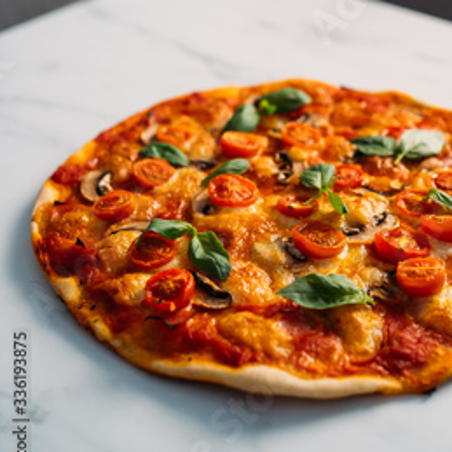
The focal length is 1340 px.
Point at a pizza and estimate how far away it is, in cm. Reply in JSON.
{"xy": [304, 238], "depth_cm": 75.6}
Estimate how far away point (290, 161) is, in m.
0.85
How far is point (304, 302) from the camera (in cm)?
71.1
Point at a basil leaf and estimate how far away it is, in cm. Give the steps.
Location: (323, 292)
Edge pixels: (280, 290), (372, 301)
Apparent size = √((372 − 280)² + (301 − 290)²) = 93 px
Physical size ≈ 5.0 cm
Depth = focal length × physical size ÷ apparent size = 1340 × 5.0 ÷ 93 = 72.0 cm
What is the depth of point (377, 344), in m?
0.70
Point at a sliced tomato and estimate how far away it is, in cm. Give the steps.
Location: (318, 239)
Edge pixels: (292, 234), (344, 245)
Apparent size = √((344 − 292)² + (245 − 234)²) = 53 px
Physical size ≈ 3.0 cm
Depth = focal length × physical size ÷ apparent size = 1340 × 3.0 ÷ 53 = 75.8 cm
